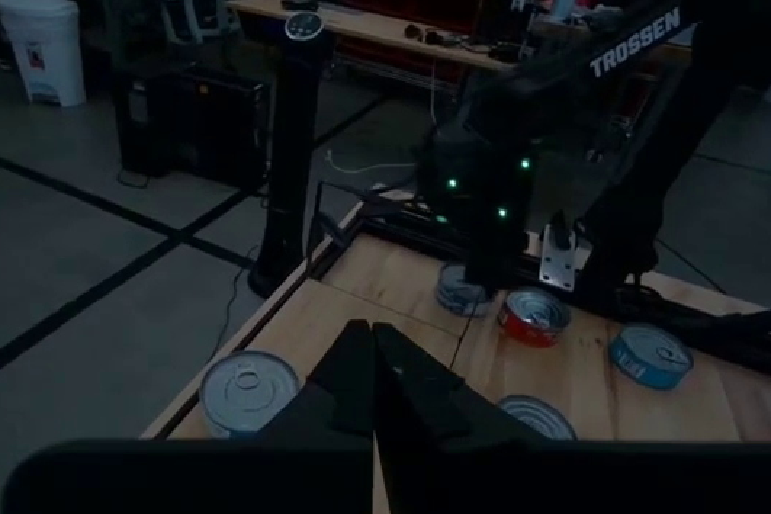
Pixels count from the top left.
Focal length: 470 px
To pick up the red-labelled tin at (533, 318), how wide is it across (millimetres)? Just the number. 78
For my depth test, please say which of the blue-sided tin at (654, 357) and the silver-lidded tin at (250, 385) is the farther object. blue-sided tin
What's the distance from my viewpoint to the red-labelled tin at (533, 318) (millimetres)? Just the number. 607
